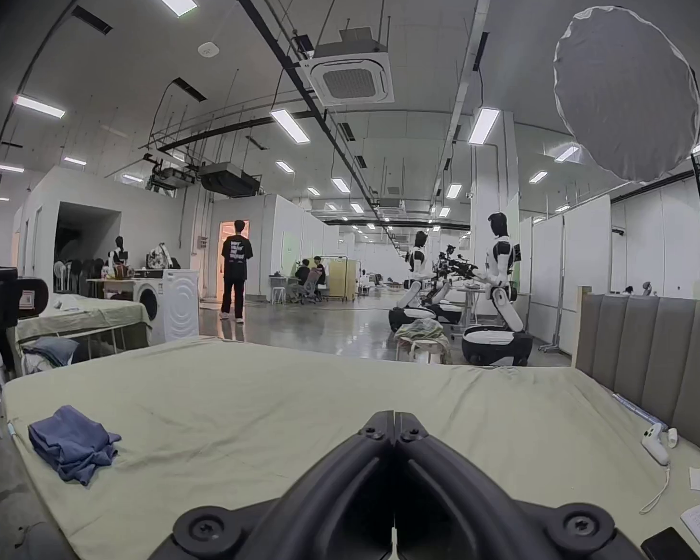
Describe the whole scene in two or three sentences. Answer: A black gripper reaches over a bed-like surface covered with a pale sheet, with a crumpled cloth on the left and a game controller on the right. Beyond it is a large indoor workspace with bright ceiling lights, several humanoid robots on wheeled bases and white partitions. A person in dark clothes stands near a lit doorway, and a few others sit farther back.
What's the straight distance from the point at <255, 406> over to point <312, 411> (m)? Answer: 0.15
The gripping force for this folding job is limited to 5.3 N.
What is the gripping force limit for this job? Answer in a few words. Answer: 5.3 N
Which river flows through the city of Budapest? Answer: The Danube flows through Budapest.
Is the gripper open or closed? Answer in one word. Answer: Closed
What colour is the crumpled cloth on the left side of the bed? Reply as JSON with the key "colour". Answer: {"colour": "blue"}
